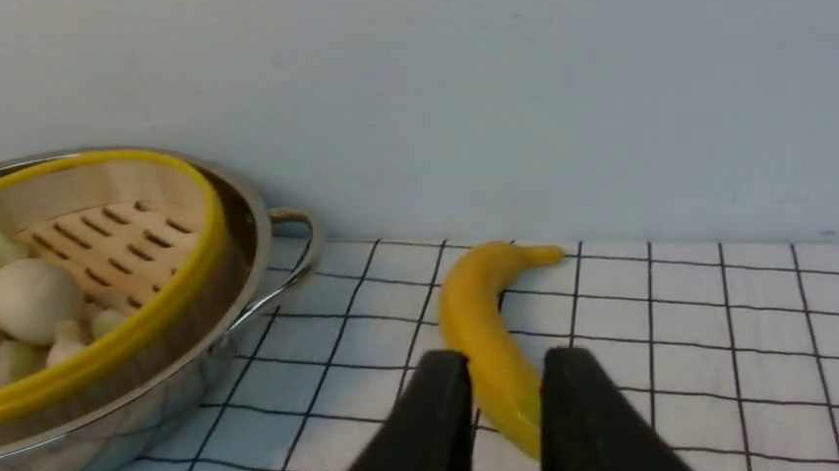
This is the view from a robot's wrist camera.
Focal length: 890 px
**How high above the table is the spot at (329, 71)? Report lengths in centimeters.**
14.1

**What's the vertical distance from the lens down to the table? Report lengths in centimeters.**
37.3

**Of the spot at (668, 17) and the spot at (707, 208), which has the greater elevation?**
spot at (668, 17)

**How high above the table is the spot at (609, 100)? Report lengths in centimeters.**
11.6

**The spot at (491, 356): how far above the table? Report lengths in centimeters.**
2.9

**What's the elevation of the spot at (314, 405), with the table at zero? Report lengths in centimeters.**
0.0

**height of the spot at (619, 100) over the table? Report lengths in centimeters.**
11.6

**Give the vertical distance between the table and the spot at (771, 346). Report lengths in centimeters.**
0.0

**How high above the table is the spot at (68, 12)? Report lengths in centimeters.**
18.6

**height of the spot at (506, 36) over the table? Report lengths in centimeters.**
16.2

